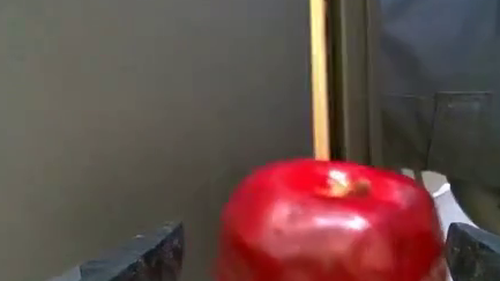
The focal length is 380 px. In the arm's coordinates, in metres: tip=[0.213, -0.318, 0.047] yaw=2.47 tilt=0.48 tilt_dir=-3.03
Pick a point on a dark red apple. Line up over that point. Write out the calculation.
Dark red apple: pixel (329, 263)
Spot straight below the gripper: (303, 239)
Gap right in the image ~ -0.002 m
Gap up in the image ~ -0.003 m
Image right, in the arm's axes = (cos(yaw), sin(yaw)) = (cos(2.47), sin(2.47)) = (-0.783, 0.622)
Image up, in the arm's axes = (-sin(yaw), cos(yaw)) = (-0.622, -0.783)
Move = gap right * image right + gap up * image up = -0.002 * (-0.783, 0.622) + (-0.003) * (-0.622, -0.783) = (0.003, 0.001) m
Target = tip + move = (0.213, -0.318) + (0.003, 0.001) = (0.216, -0.317) m
Length of the move = sqrt(0.003**2 + 0.001**2) = 0.003 m
Lined up before moving (within 0.02 m)? 0.003 < 0.02, so yes
